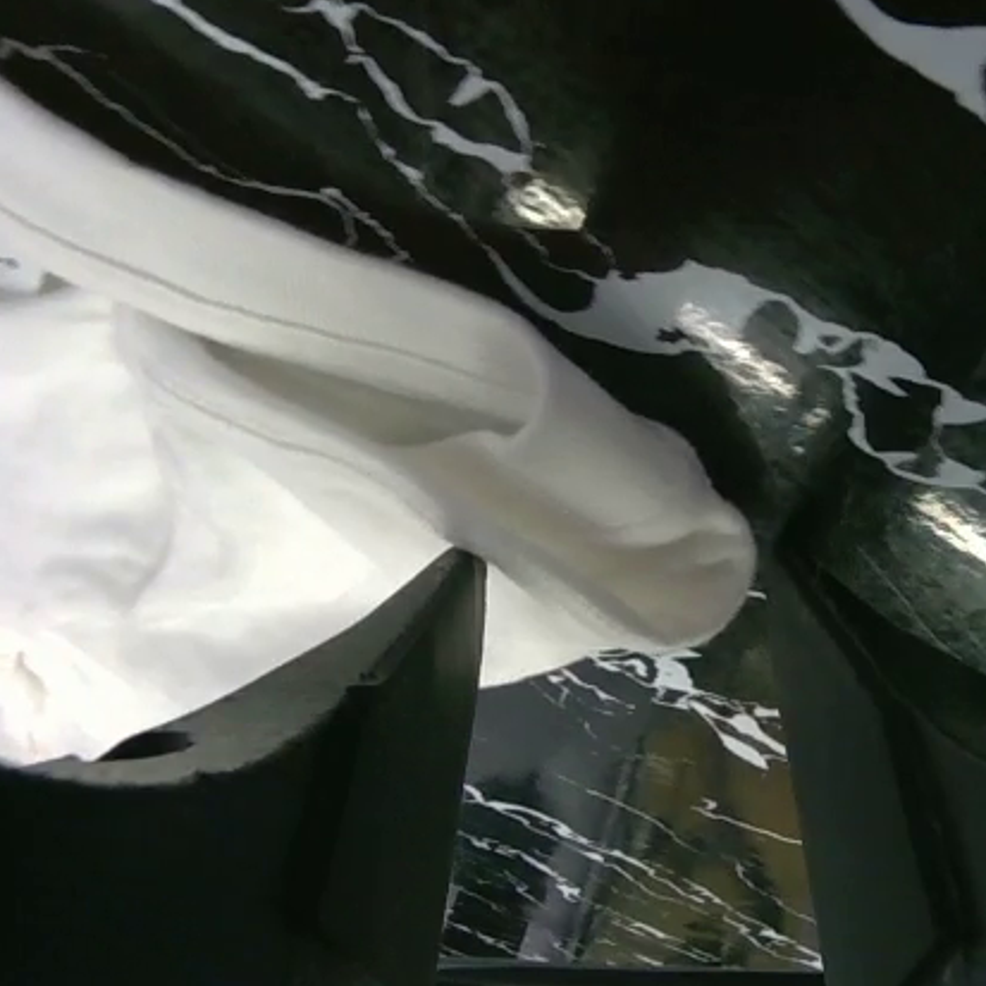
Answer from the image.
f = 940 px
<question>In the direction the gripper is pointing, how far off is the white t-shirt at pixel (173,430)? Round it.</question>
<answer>roughly 2 centimeters</answer>
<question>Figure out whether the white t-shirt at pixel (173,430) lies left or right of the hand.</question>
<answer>left</answer>
